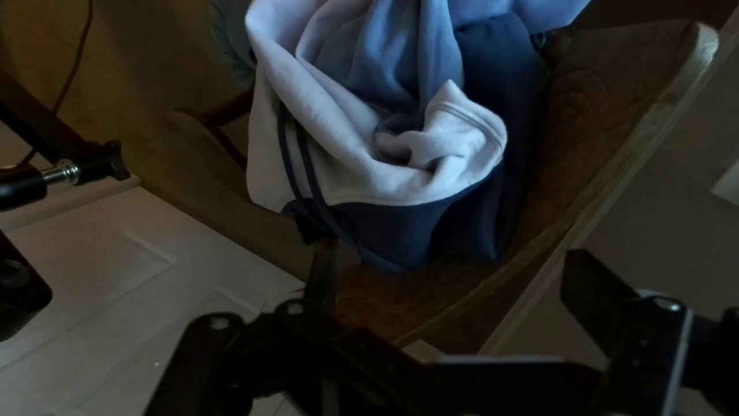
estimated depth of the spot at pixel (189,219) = 59.4 inches
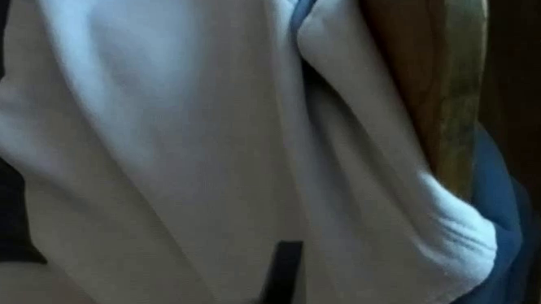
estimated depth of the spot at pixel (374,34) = 9.4 inches
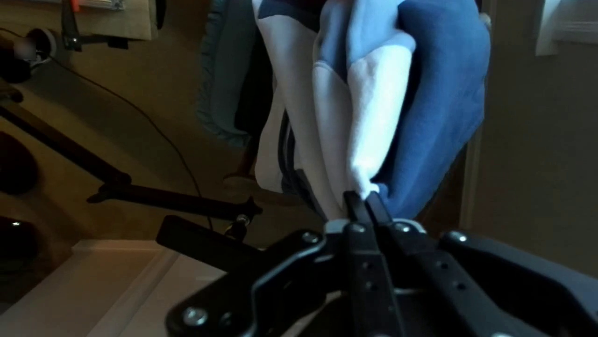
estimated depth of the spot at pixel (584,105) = 28.9 inches
